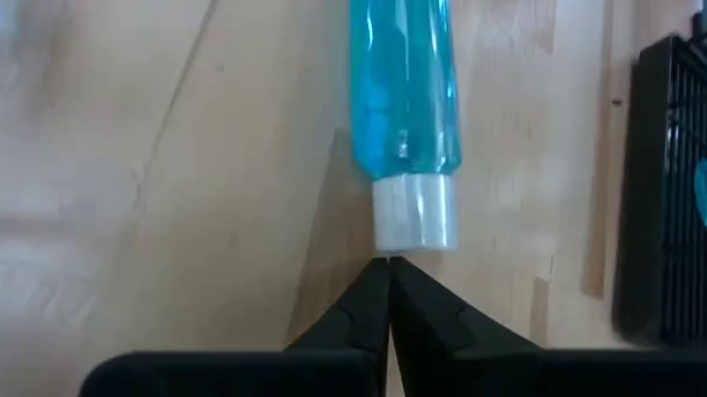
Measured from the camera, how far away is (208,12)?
0.099 metres

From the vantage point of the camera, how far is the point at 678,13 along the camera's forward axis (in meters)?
0.224

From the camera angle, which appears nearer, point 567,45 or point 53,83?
point 53,83

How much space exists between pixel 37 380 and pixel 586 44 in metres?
0.228

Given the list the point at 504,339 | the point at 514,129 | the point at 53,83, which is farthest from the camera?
the point at 514,129

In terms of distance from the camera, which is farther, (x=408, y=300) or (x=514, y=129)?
(x=514, y=129)

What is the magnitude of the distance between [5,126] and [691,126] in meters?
0.262

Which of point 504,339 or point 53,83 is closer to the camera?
point 504,339

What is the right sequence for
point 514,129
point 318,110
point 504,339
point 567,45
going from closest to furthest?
point 504,339, point 318,110, point 514,129, point 567,45

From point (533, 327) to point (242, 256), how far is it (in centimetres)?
10.6

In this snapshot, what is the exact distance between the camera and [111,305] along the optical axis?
0.080m

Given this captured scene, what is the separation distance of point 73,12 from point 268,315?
3.31 inches

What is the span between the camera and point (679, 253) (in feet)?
0.528

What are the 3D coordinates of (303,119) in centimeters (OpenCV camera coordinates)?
(-1.4, -2.2, 10.6)

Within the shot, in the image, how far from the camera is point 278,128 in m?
0.103

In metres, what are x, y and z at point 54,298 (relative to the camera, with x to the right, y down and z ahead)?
(-0.061, 0.020, 0.076)

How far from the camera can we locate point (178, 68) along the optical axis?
0.306 ft

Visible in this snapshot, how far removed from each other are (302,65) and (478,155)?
6.9 centimetres

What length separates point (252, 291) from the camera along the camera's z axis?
93mm

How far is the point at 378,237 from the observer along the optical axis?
0.104 metres

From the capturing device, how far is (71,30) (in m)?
0.084

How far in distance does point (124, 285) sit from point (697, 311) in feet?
0.708

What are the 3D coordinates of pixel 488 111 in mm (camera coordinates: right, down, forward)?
(50, -33, 139)
